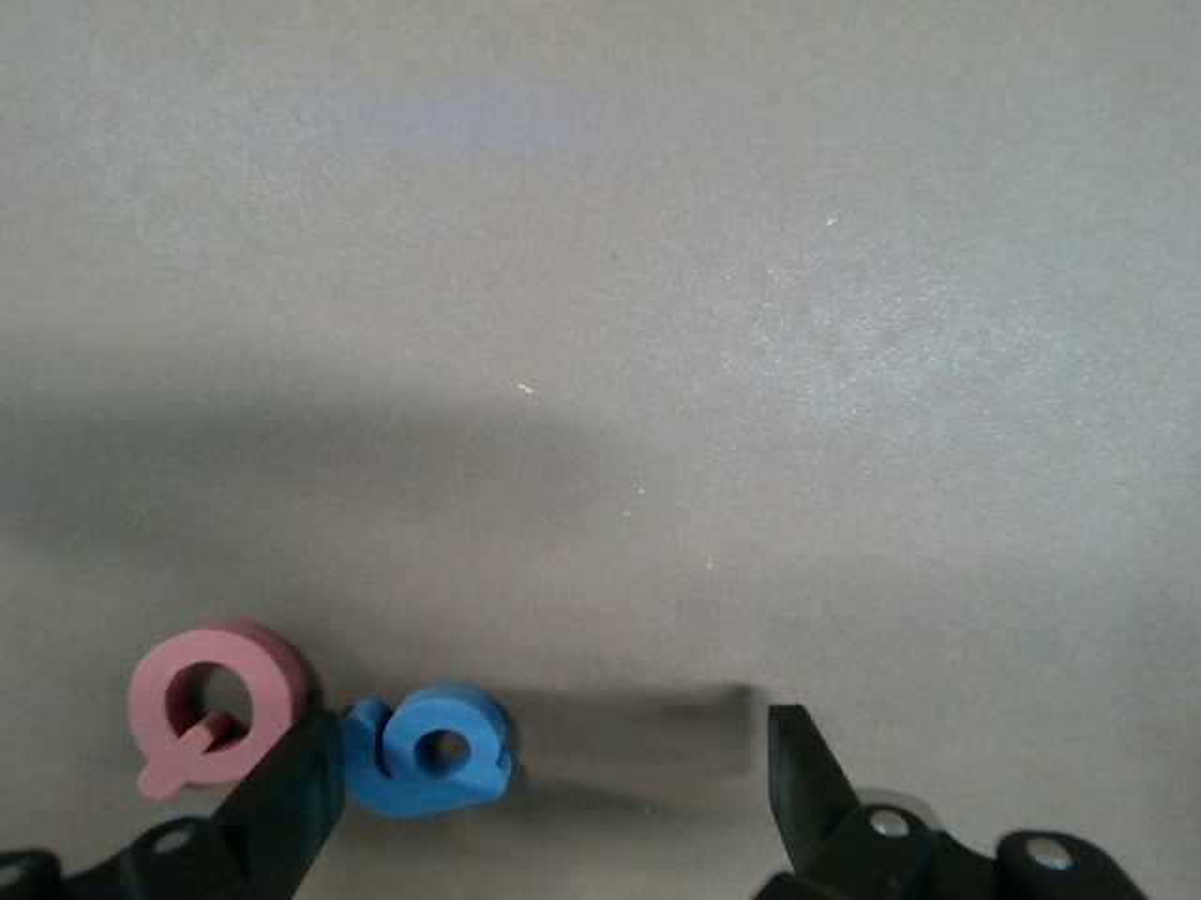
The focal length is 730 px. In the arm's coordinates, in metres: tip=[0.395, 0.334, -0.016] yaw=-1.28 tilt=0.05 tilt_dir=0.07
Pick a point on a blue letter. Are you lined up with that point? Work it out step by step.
Blue letter: at (438, 749)
Spot straight below the gripper: (556, 717)
Gap right in the picture ≈ -0.024 m
Gap up in the picture ≈ -0.001 m
Picture right, in the arm's axes = (cos(yaw), sin(yaw)) = (cos(-1.28), sin(-1.28)) = (0.287, -0.958)
Picture up, in the arm's axes = (-sin(yaw), cos(yaw)) = (0.958, 0.287)
Move = gap right × picture right + gap up × picture up = -0.024 × (0.287, -0.958) + (-0.001) × (0.958, 0.287) = (-0.008, 0.023) m
Goal = tip + move = (0.395, 0.334) + (-0.008, 0.023) = (0.387, 0.357) m
Distance to move = √((-0.008)² + 0.023²) = 0.024 m
Lined up (within 0.02 m)? 0.024 ≥ 0.02, so no
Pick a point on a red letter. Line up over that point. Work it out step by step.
Red letter: at (218, 702)
Spot straight below the gripper: (556, 717)
Gap right in the picture ≈ -0.071 m
Gap up in the picture ≈ 0.009 m
Picture right, in the arm's axes = (cos(yaw), sin(yaw)) = (cos(-1.28), sin(-1.28)) = (0.287, -0.958)
Picture up, in the arm's axes = (-sin(yaw), cos(yaw)) = (0.958, 0.287)
Move = gap right × picture right + gap up × picture up = -0.071 × (0.287, -0.958) + 0.009 × (0.958, 0.287) = (-0.012, 0.071) m
Goal = tip + move = (0.395, 0.334) + (-0.012, 0.071) = (0.383, 0.405) m
Distance to move = √((-0.012)² + 0.071²) = 0.072 m
Lined up to begin with (within 0.02 m)? 0.072 ≥ 0.02, so no
